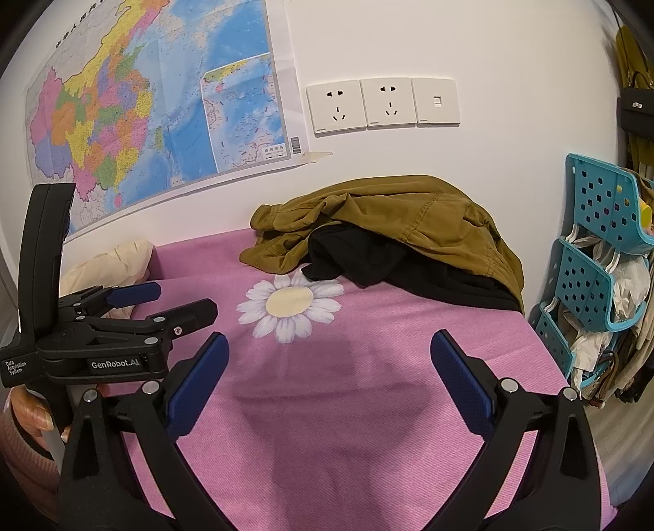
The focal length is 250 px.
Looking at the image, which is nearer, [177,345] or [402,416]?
[402,416]

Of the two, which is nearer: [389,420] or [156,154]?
[389,420]

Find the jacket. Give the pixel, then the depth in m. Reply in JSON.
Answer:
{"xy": [408, 220], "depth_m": 0.312}

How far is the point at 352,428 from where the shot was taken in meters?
0.19

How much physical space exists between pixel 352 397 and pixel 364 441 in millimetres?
47

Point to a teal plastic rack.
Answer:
(592,266)

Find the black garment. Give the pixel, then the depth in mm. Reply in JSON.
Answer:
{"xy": [368, 257], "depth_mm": 328}

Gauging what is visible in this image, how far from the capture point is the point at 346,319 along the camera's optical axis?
30.1 cm

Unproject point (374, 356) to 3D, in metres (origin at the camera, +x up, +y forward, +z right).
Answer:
(-0.095, 0.251, 0.048)

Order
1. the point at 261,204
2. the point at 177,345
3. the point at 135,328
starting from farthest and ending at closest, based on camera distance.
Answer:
the point at 261,204
the point at 177,345
the point at 135,328

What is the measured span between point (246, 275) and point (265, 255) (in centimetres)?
5.2

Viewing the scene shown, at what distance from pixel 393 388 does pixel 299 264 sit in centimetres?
24.3

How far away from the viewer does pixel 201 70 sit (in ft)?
0.98

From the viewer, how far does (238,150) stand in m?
0.40

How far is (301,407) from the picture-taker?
0.21 meters

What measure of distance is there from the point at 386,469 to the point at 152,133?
0.62 m

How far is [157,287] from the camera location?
0.22 meters

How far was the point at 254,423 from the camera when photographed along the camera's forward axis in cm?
20.0

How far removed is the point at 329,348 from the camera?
26.8 centimetres

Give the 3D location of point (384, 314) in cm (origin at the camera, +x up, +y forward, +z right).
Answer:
(-5.9, 29.8, 6.8)
